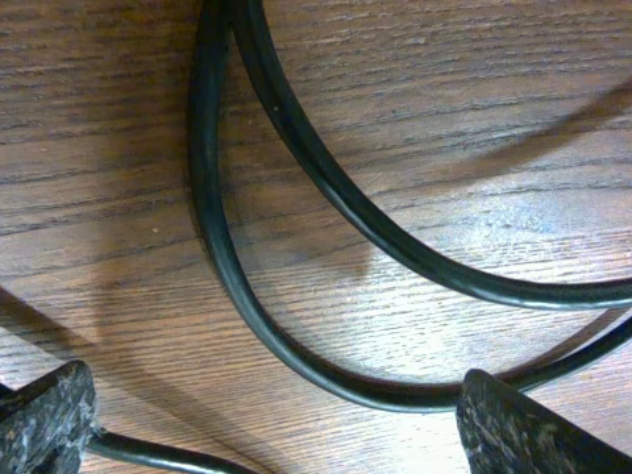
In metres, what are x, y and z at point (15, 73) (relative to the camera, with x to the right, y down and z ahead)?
(-0.052, -0.028, 0.069)

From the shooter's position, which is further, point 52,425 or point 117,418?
point 117,418

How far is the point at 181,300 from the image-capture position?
99 millimetres

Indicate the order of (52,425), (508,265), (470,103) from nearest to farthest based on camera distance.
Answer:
(52,425) → (470,103) → (508,265)

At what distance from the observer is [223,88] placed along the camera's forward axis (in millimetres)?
81

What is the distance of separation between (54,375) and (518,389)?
139 millimetres

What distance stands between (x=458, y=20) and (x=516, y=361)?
10.9 cm

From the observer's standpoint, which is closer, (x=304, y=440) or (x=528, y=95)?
(x=528, y=95)

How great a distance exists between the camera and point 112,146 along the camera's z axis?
7.9 cm

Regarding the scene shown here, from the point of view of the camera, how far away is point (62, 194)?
0.263ft

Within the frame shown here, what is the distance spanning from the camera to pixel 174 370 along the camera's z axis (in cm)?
10.7

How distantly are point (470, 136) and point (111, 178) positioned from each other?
0.079m

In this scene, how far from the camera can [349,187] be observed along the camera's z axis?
90 millimetres

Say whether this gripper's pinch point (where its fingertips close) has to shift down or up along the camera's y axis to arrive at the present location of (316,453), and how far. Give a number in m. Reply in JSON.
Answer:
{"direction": "down", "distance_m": 0.037}

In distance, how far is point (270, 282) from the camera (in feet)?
0.339

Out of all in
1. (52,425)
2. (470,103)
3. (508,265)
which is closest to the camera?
(52,425)

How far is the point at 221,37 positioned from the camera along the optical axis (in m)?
0.075

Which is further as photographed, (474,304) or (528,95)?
(474,304)

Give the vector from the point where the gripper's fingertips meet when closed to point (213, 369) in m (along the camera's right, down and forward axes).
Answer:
(-0.019, 0.001, 0.016)

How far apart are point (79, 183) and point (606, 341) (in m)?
0.167

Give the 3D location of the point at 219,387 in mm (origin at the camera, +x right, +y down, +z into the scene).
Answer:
(-26, 41, 114)

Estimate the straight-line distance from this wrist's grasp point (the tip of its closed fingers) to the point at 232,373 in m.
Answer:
0.024

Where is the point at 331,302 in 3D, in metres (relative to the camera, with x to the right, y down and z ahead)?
(0.004, 0.017, 0.112)

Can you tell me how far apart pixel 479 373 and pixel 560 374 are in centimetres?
7.7

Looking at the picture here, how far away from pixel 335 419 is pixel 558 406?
0.297ft

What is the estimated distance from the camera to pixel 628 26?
0.100 meters

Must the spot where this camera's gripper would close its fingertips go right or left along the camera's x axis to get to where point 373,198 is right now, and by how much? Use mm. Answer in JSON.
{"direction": "right", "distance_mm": 21}
